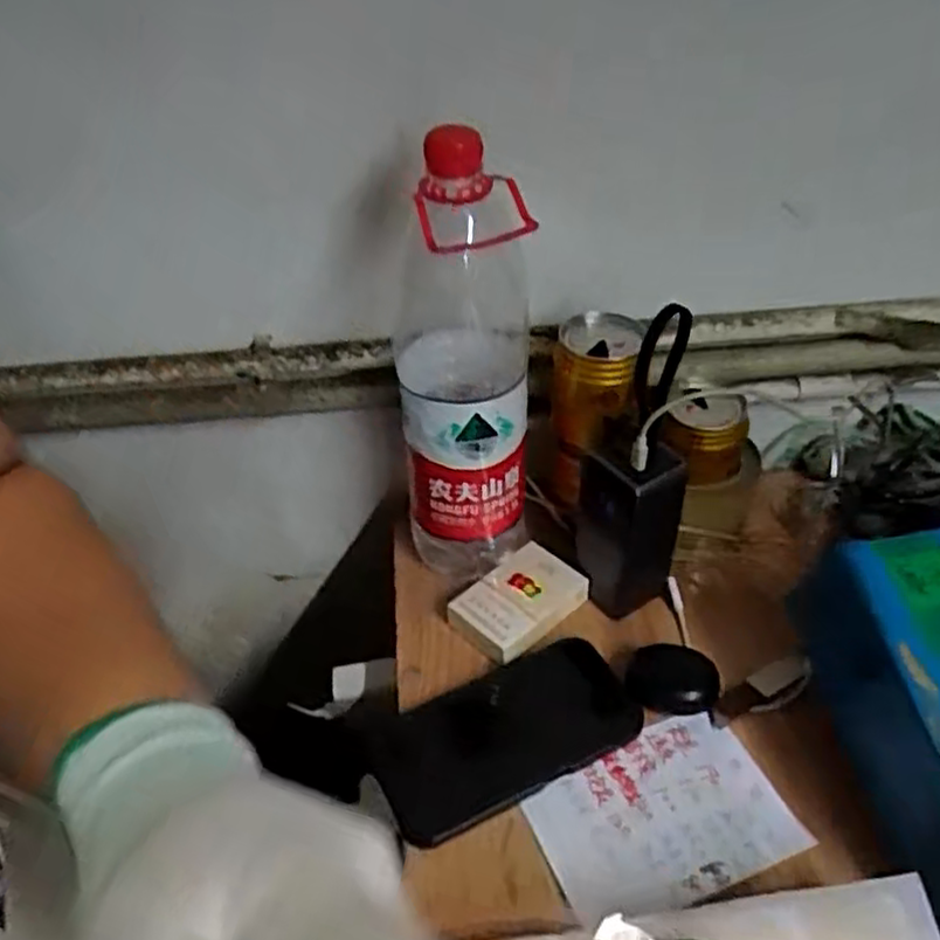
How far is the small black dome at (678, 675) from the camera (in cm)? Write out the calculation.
Endpoints: (623, 679), (720, 679)
True size ≈ 6.5 cm
Apparent size = 720 − 623 = 97 px
Focal length ≈ 840 px
Distance from the camera = focal length × true size ÷ apparent size = 840 × 6.5 ÷ 97 = 56.3 cm
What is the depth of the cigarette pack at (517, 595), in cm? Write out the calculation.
Endpoints: (470, 642), (564, 562)
True size ≈ 8.8 cm
Apparent size = √((564 − 470)² + (642 − 562)²) = 123 px
Distance from the camera = focal length × true size ÷ apparent size = 840 × 8.8 ÷ 123 = 60.1 cm
